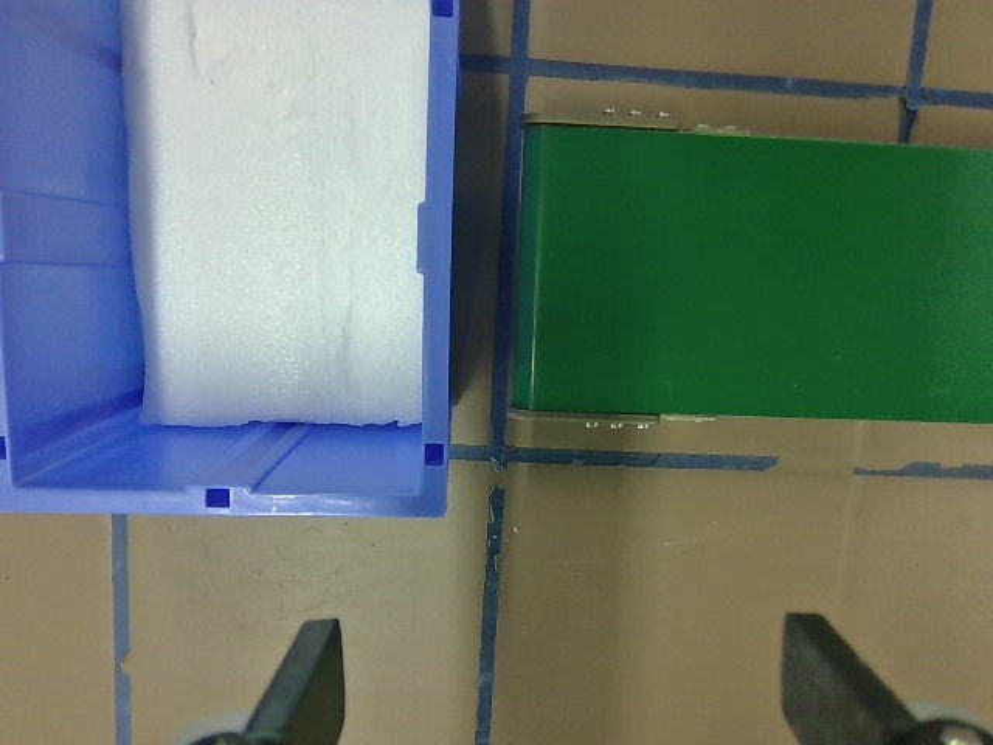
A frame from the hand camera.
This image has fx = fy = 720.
- Is the blue bin located at x=78, y=450 located on the left relative to the gripper in this image?
- yes
- what depth is the blue bin located at x=78, y=450 at
- 0.360 m
